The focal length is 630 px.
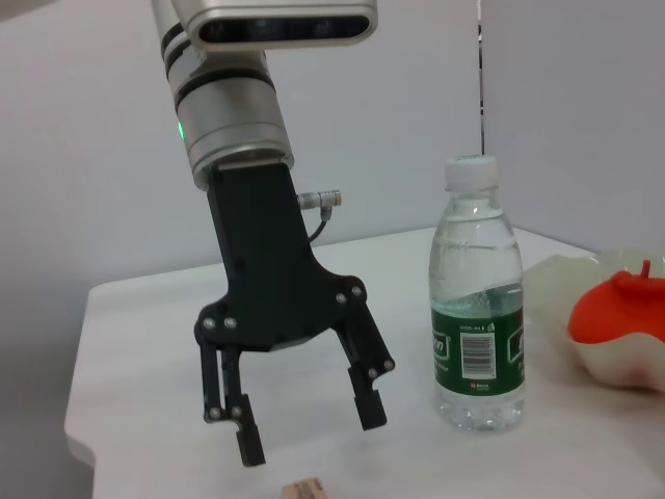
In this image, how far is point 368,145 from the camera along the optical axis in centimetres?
92.1

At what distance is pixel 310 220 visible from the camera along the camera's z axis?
926 mm

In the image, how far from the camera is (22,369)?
84.8 cm

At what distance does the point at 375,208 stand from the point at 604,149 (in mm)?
337

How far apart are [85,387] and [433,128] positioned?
2.016 feet

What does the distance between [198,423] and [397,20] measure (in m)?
0.644

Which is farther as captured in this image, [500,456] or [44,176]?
[44,176]

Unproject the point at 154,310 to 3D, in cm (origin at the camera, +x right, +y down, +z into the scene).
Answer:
(-21.0, 6.7, 71.6)

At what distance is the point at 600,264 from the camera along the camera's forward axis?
1.865 feet

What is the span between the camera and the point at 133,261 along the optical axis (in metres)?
0.859

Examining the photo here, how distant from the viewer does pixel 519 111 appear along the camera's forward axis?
871 millimetres

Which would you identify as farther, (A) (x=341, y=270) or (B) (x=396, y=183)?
(B) (x=396, y=183)

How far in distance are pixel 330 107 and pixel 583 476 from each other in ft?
2.103

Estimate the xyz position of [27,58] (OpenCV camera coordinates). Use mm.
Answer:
(-376, -232, 766)

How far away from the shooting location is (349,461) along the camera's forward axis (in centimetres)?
39.9

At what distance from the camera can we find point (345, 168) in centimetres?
92.1

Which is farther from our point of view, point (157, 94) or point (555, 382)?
point (157, 94)
